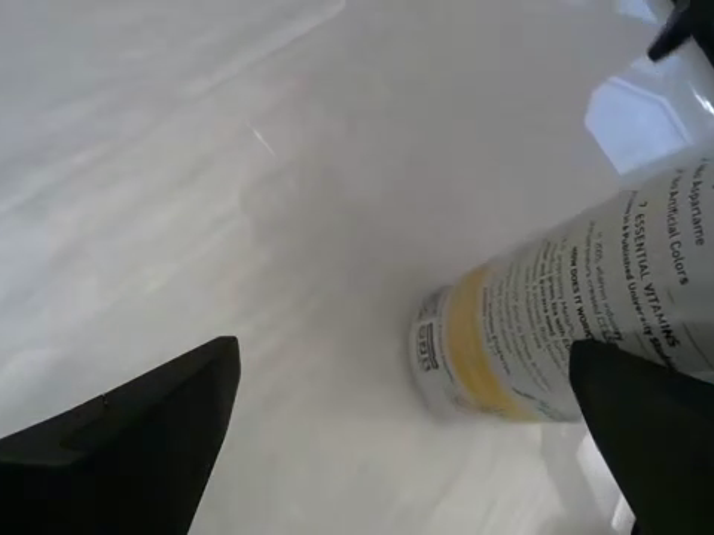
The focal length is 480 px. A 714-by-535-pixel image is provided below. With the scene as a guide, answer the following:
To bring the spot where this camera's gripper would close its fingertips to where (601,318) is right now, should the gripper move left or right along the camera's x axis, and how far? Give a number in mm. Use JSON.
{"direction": "right", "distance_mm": 45}

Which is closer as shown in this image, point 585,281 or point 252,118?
point 585,281

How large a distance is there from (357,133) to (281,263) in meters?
0.070

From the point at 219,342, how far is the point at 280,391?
0.213 ft

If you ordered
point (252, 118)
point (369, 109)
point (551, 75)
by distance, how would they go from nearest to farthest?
point (252, 118) → point (369, 109) → point (551, 75)

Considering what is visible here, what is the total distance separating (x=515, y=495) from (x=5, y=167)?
21.9cm

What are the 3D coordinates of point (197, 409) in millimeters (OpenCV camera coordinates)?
(-28, 25, 85)

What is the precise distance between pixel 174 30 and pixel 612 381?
179 millimetres

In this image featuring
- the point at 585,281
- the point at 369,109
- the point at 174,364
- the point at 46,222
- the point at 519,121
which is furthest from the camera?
the point at 519,121

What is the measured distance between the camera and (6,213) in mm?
135

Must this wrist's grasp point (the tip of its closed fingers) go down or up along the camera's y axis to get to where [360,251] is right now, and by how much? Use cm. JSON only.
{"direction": "up", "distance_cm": 2.6}

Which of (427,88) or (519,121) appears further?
(519,121)

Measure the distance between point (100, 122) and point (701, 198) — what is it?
0.165 metres

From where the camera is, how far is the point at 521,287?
0.133 meters

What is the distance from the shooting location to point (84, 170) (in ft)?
0.486

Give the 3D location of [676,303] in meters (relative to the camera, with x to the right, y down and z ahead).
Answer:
(0.064, 0.007, 0.095)

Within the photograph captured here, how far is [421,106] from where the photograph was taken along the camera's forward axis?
23.0 cm

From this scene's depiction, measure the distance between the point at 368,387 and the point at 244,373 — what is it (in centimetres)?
4.7

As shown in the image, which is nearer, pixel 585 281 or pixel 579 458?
pixel 585 281

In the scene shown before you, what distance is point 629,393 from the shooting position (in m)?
0.086

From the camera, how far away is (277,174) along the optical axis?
0.596 ft

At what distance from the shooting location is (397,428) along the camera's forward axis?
0.594 ft

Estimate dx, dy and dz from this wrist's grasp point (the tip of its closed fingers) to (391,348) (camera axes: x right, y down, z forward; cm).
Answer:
(0.3, 1.1, 7.9)

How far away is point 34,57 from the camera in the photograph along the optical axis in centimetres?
14.9

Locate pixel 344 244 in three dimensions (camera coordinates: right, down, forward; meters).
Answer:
(-0.005, -0.009, 0.189)

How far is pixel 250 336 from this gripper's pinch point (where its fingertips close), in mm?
70

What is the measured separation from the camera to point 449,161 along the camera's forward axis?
0.756 feet
